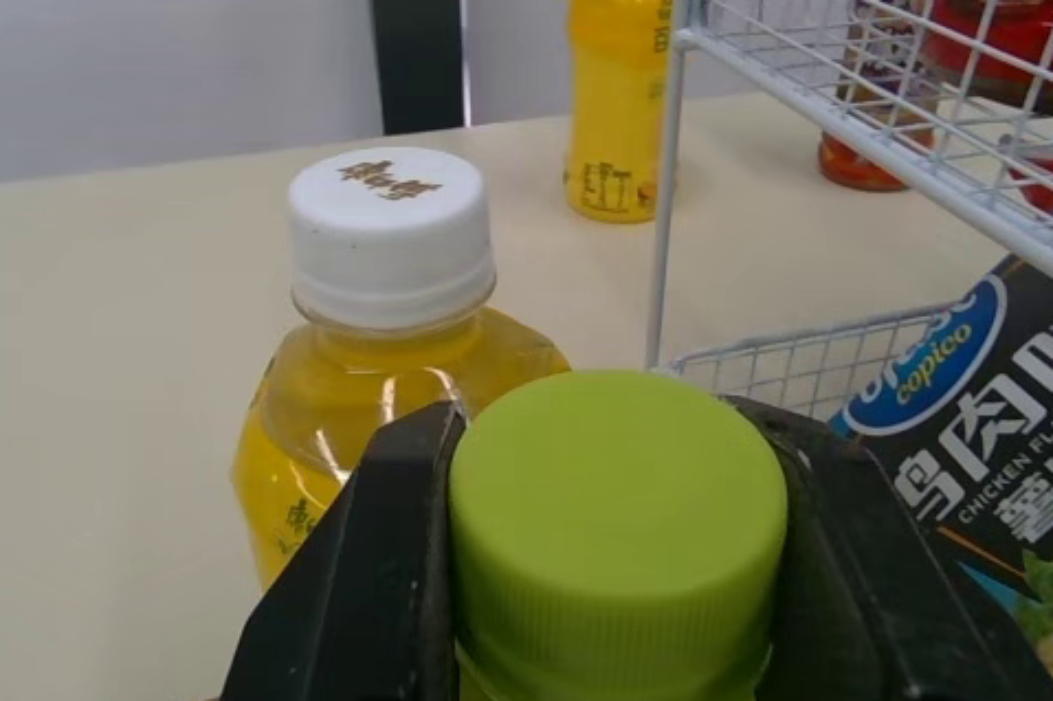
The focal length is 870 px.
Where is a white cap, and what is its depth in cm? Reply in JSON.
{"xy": [390, 223], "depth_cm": 11.6}
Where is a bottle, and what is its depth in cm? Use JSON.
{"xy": [618, 12], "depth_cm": 39.6}
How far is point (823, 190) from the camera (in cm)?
48.9
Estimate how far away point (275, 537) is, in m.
0.131
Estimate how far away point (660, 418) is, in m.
0.081
